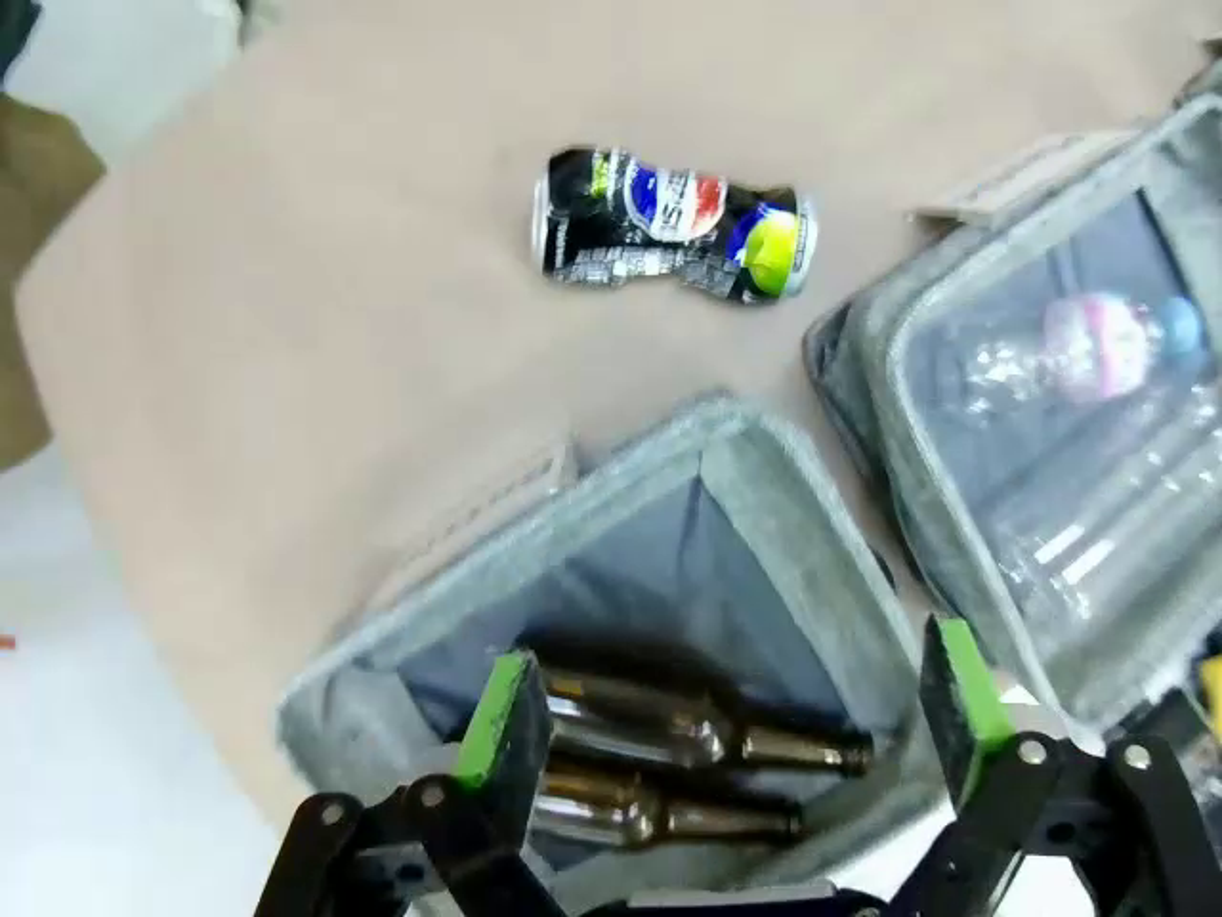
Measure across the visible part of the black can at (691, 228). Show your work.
Real size: about 12.9 cm
Edge pixels: (534, 209), (815, 243)
Size in the image = sqrt((815 - 534)^2 + (243 - 209)^2) = 283 px
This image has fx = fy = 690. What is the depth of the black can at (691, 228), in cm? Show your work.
Distance from the camera = focal length * real size / size in the image = 690 * 12.9 / 283 = 31.5 cm
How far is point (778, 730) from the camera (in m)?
0.331
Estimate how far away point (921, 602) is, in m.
0.354
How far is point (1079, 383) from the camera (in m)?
0.290
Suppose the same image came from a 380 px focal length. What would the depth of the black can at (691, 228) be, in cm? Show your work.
Distance from the camera = focal length * real size / size in the image = 380 * 12.9 / 283 = 17.3 cm
